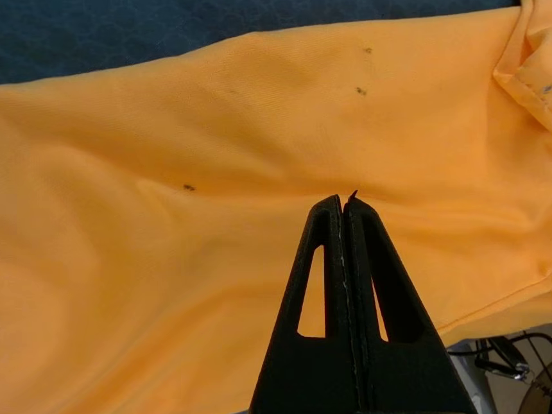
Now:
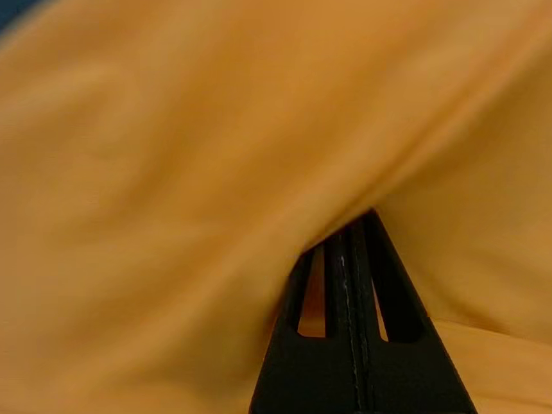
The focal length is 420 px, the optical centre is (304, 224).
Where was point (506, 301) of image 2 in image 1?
hidden
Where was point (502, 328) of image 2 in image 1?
hidden
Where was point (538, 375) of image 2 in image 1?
hidden
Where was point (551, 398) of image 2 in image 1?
hidden
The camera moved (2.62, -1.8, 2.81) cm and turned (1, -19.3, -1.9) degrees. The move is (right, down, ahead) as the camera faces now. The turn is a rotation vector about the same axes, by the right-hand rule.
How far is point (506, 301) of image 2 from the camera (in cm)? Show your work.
Same point in image 1: hidden, so can't triangulate
Depth ≈ 14.2 cm
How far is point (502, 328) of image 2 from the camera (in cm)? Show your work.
Same point in image 1: hidden, so can't triangulate
Depth ≈ 14.4 cm
